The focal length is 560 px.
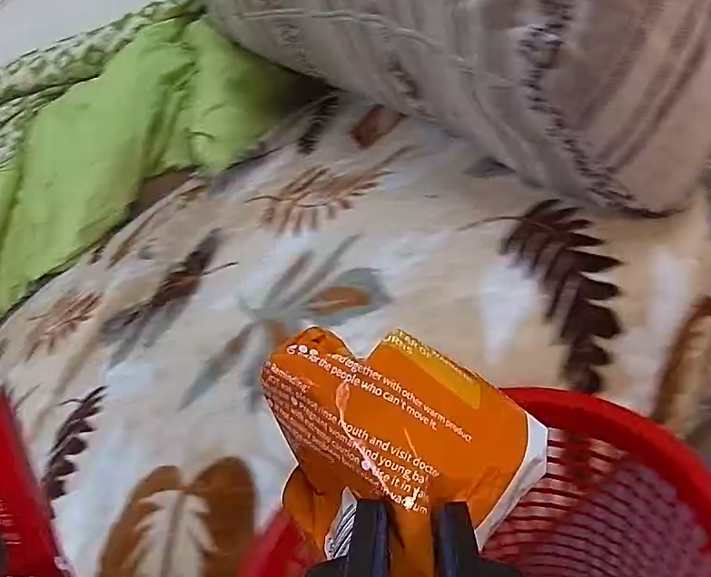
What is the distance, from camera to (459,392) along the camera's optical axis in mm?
130

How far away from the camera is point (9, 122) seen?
2.617ft

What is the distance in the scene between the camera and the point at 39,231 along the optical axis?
0.771 metres

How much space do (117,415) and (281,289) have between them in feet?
0.514

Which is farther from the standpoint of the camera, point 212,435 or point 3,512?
point 212,435

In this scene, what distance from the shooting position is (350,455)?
0.396 feet

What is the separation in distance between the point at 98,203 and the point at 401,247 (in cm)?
56.8

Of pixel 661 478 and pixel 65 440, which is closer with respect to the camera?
pixel 661 478

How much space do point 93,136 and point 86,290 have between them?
0.273m

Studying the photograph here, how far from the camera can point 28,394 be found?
0.497 m

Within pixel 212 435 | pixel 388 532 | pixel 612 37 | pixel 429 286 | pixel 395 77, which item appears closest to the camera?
pixel 388 532

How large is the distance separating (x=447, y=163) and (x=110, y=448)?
0.361 meters

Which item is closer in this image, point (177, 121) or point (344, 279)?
point (344, 279)

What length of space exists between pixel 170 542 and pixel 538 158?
318 millimetres

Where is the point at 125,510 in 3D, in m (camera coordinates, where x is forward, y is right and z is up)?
(0.296, -0.141, -0.128)

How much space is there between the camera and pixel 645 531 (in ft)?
0.666

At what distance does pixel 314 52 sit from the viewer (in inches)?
25.25

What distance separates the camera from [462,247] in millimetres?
369

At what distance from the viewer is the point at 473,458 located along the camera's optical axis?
115 mm

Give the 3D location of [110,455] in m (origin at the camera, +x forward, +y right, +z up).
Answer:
(0.342, -0.169, -0.108)

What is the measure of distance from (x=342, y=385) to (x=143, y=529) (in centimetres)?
22.5

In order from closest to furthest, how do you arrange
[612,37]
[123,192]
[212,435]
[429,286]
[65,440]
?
1. [612,37]
2. [212,435]
3. [429,286]
4. [65,440]
5. [123,192]

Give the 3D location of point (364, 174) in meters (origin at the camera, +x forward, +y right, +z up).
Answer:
(0.549, 0.008, 0.114)
